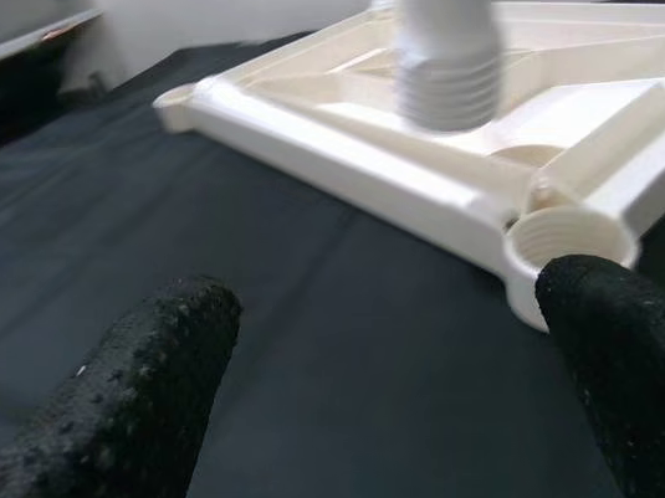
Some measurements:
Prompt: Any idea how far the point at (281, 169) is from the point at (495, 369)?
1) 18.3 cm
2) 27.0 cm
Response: 2) 27.0 cm

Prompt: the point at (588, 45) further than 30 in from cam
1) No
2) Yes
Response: 1) No

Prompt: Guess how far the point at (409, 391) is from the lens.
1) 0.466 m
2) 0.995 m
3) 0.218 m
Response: 3) 0.218 m

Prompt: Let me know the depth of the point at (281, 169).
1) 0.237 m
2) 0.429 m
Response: 2) 0.429 m

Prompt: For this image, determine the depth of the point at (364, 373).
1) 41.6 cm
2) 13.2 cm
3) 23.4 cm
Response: 3) 23.4 cm

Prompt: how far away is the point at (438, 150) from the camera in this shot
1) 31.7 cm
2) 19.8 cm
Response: 1) 31.7 cm

